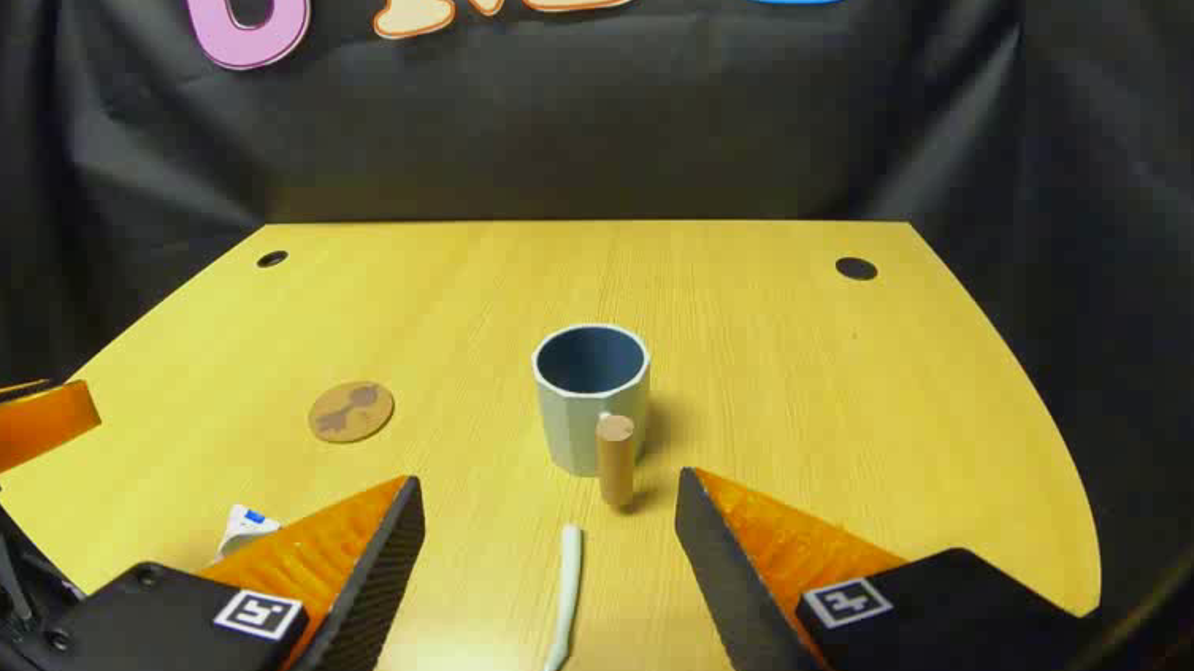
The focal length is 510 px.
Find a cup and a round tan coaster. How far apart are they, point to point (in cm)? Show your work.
Cup: at (589, 364), depth ≈ 38.6 cm
Round tan coaster: at (349, 411), depth ≈ 43.5 cm
Gap in the image plane ≈ 22.7 cm
Depth gap = 43.5 - 38.6 = 4.9 cm
Straight-line distance = √(gap in the image plane² + depth gap²) = √(22.7² + 4.9²) = 23.2 cm
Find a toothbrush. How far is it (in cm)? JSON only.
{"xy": [568, 557], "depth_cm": 28.4}
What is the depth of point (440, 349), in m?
0.519
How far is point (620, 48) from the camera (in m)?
0.612
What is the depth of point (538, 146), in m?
0.709
